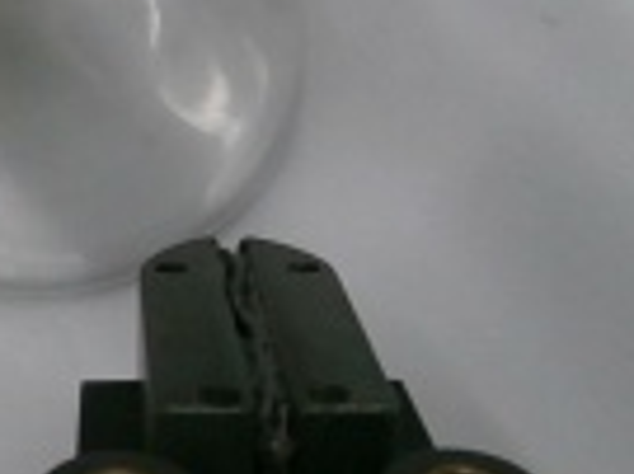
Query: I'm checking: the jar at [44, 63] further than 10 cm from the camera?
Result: Yep.
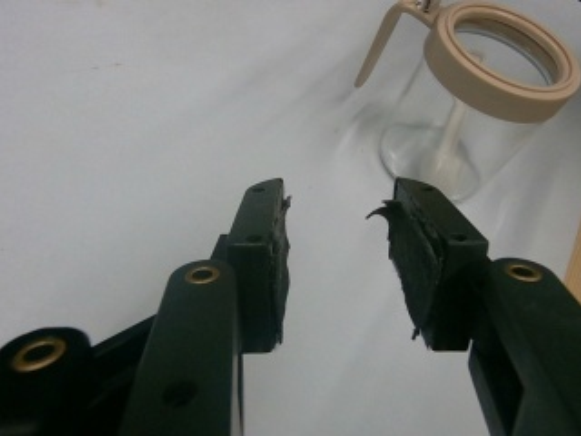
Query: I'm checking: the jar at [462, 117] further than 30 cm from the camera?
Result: Nope.
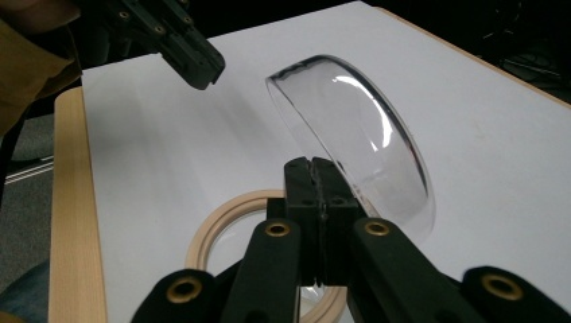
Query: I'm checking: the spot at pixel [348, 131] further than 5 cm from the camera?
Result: Yep.
